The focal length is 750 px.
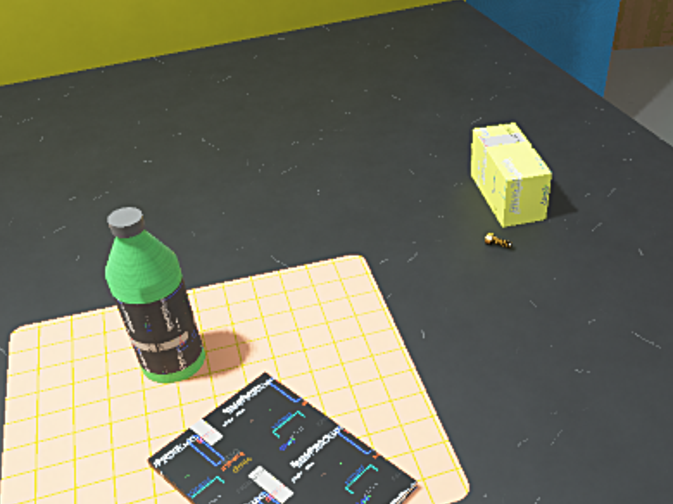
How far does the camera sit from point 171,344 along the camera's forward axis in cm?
79.4

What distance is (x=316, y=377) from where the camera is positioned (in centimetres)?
81.4

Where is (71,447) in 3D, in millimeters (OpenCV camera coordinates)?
(-256, 194, 772)

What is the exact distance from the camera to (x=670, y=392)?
75.0 centimetres

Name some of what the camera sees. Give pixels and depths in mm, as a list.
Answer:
- book (283, 482): 702 mm
- bottle (152, 301): 755 mm
- box (509, 175): 955 mm

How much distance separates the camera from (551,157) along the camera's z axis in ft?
3.674

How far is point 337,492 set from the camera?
2.252ft

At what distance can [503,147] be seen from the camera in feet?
3.307

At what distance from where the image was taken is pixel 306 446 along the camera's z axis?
2.400 feet

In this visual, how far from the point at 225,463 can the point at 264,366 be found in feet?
0.442

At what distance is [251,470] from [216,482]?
0.032 metres

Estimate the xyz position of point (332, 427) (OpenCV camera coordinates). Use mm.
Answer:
(-3, 175, 746)

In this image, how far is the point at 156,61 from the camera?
1.445 meters
